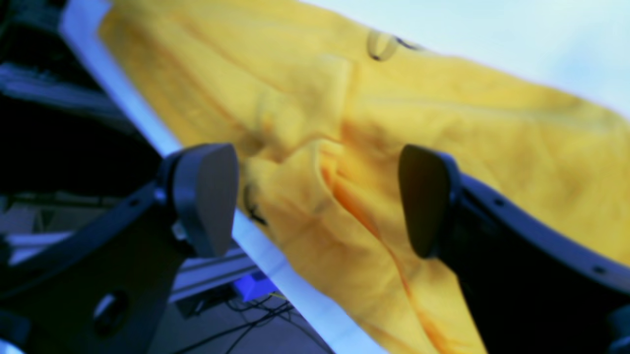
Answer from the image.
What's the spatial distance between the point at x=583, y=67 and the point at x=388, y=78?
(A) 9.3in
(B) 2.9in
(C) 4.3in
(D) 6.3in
(C)
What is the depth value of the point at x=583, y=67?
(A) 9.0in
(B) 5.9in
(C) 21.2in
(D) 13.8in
(B)
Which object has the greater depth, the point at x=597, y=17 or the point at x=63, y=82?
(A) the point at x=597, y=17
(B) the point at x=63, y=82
(B)
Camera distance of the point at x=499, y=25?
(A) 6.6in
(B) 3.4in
(A)
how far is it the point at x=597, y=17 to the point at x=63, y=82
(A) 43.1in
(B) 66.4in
(A)
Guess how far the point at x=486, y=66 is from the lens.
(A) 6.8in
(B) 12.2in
(A)
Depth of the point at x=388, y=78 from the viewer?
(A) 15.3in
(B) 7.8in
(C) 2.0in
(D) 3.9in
(B)
